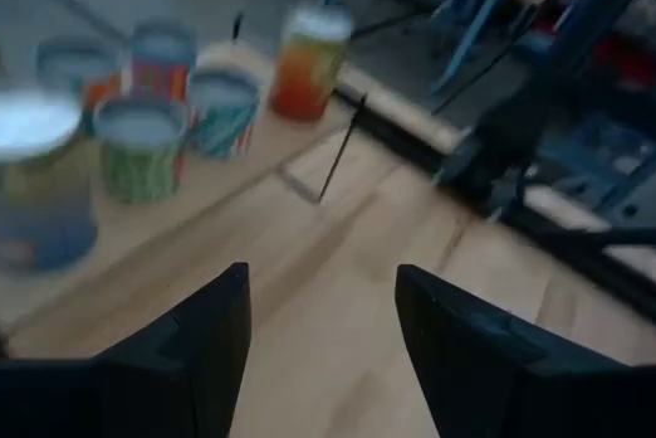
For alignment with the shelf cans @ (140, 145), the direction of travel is left.
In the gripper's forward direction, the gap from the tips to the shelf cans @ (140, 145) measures 175 millimeters.
